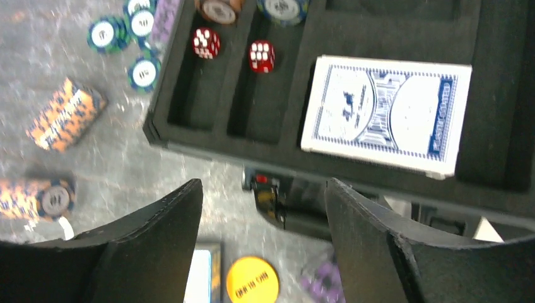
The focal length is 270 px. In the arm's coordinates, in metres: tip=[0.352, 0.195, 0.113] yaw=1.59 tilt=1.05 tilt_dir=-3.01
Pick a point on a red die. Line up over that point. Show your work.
Red die: pixel (260, 50)
Going straight down, the gripper lands at: (276, 185)
Offset right in the image ≈ -0.011 m
Offset up in the image ≈ 0.103 m
Image right, in the arm's axes = (cos(yaw), sin(yaw)) = (cos(1.59), sin(1.59)) = (-0.019, 1.000)
Image up, in the arm's axes = (-sin(yaw), cos(yaw)) = (-1.000, -0.019)
Move = offset right * image right + offset up * image up = -0.011 * (-0.019, 1.000) + 0.103 * (-1.000, -0.019) = (-0.103, -0.013) m
New position = tip + move = (0.352, 0.195) + (-0.103, -0.013) = (0.249, 0.182) m
Length of the move = sqrt((-0.103)^2 + (-0.013)^2) = 0.104 m
Lined up to begin with (within 0.02 m)? 0.104 >= 0.02, so no
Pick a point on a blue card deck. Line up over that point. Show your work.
Blue card deck: pixel (385, 112)
Going straight down, the gripper lands at: (276, 185)
Offset right in the image ≈ 0.072 m
Offset up in the image ≈ 0.045 m
Image right, in the arm's axes = (cos(yaw), sin(yaw)) = (cos(1.59), sin(1.59)) = (-0.019, 1.000)
Image up, in the arm's axes = (-sin(yaw), cos(yaw)) = (-1.000, -0.019)
Move = offset right * image right + offset up * image up = 0.072 * (-0.019, 1.000) + 0.045 * (-1.000, -0.019) = (-0.046, 0.071) m
New position = tip + move = (0.352, 0.195) + (-0.046, 0.071) = (0.306, 0.266) m
Length of the move = sqrt((-0.046)^2 + 0.071^2) = 0.085 m
Lined up to begin with (within 0.02 m)? 0.085 >= 0.02, so no
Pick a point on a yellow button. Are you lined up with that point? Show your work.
Yellow button: pixel (251, 277)
Going straight down, the gripper lands at: (276, 185)
Offset right in the image ≈ -0.032 m
Offset up in the image ≈ -0.080 m
Image right, in the arm's axes = (cos(yaw), sin(yaw)) = (cos(1.59), sin(1.59)) = (-0.019, 1.000)
Image up, in the arm's axes = (-sin(yaw), cos(yaw)) = (-1.000, -0.019)
Move = offset right * image right + offset up * image up = -0.032 * (-0.019, 1.000) + (-0.080) * (-1.000, -0.019) = (0.081, -0.030) m
New position = tip + move = (0.352, 0.195) + (0.081, -0.030) = (0.433, 0.165) m
Length of the move = sqrt(0.081^2 + (-0.030)^2) = 0.086 m
Lined up (within 0.02 m)? 0.086 >= 0.02, so no
